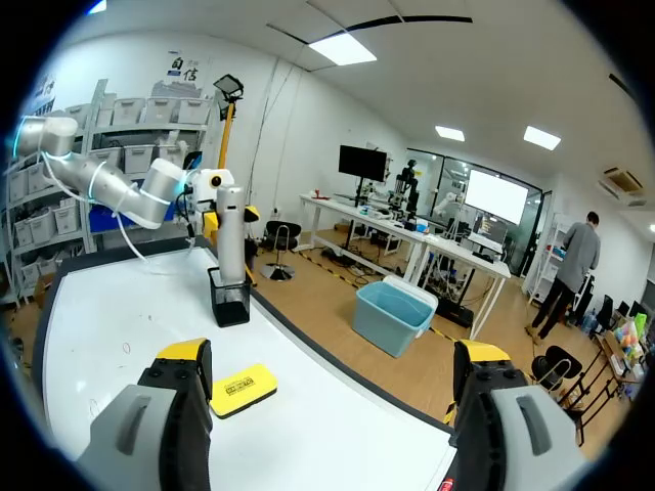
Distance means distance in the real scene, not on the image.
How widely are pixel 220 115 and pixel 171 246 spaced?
1953 mm

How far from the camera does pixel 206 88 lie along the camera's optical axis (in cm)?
154.8

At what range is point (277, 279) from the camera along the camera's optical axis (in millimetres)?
2123

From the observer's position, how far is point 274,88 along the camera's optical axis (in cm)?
220.1

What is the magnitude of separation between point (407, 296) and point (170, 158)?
2.293 m

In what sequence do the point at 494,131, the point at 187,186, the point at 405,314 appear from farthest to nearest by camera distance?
1. the point at 494,131
2. the point at 405,314
3. the point at 187,186

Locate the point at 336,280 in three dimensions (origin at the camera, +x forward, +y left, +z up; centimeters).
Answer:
(232.4, -3.5, -32.9)

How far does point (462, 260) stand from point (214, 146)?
269.8 centimetres

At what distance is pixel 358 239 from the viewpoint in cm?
402.3

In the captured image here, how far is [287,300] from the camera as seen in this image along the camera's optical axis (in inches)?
71.68

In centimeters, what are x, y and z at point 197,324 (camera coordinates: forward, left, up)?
(35.5, 27.5, -15.0)

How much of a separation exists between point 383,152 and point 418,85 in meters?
1.424

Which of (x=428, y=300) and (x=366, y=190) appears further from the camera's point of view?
(x=366, y=190)

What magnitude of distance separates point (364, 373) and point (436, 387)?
52.1 centimetres

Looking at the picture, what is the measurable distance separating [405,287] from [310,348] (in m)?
1.510

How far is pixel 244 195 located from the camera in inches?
12.99

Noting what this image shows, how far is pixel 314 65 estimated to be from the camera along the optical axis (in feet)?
7.301

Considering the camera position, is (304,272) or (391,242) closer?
(304,272)

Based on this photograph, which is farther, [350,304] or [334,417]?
[350,304]

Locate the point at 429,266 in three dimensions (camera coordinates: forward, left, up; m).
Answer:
(2.656, -1.276, -0.212)

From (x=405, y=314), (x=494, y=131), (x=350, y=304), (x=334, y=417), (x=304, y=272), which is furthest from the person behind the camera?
(x=494, y=131)

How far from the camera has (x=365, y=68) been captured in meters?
2.122

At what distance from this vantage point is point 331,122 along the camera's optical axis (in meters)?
3.158
